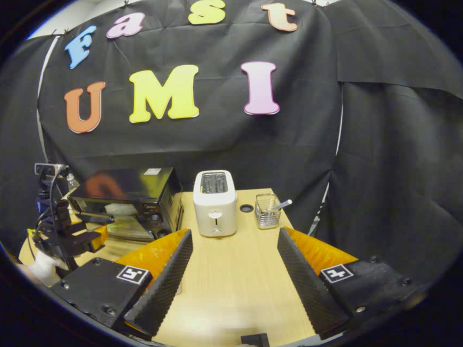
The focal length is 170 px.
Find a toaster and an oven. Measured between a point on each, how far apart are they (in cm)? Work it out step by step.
Toaster: at (215, 203), depth ≈ 43.4 cm
Oven: at (126, 193), depth ≈ 39.5 cm
Difference in the image plane ≈ 23.7 cm
Depth difference = 43.4 - 39.5 = 3.9 cm
Total distance = sqrt(difference in the image plane^2 + depth difference^2) = sqrt(23.7^2 + 3.9^2) = 24.0 cm
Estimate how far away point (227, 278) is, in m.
0.335
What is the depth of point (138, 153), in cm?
76.4
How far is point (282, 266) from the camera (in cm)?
35.9
